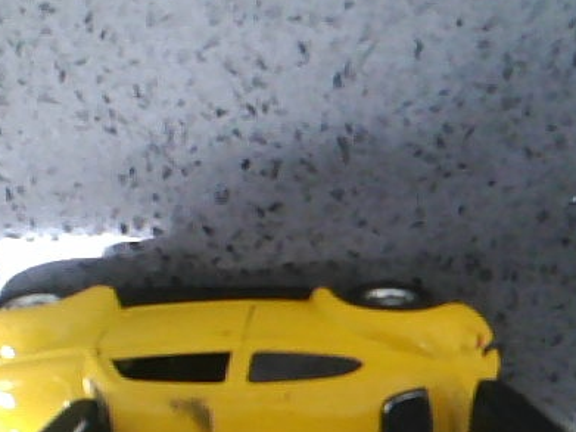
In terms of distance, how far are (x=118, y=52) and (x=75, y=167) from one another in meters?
0.02

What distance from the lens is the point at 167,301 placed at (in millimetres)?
144

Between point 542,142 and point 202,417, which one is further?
point 542,142

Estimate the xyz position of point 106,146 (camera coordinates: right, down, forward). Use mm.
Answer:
(-35, -13, 141)

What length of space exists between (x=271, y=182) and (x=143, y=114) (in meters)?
0.03

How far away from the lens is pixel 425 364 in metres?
0.12

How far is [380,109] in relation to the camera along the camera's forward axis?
13.7 centimetres

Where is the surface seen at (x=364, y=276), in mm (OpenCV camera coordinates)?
(15, 12, 143)

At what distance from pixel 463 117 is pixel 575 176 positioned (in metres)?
0.02

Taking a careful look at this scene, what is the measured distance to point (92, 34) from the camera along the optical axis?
0.449ft

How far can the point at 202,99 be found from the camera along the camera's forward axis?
138mm

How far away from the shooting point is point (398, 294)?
13.8 cm

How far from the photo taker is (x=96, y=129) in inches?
5.51

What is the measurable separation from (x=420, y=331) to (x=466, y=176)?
34mm

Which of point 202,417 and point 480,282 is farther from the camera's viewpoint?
point 480,282

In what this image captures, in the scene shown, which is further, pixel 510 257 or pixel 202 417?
pixel 510 257

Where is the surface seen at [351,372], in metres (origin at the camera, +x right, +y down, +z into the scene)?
(0.010, 0.024, 0.113)

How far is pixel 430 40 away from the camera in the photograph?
134mm

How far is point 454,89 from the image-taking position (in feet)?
0.45

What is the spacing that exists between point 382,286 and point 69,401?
0.201 ft

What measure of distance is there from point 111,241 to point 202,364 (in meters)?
0.04
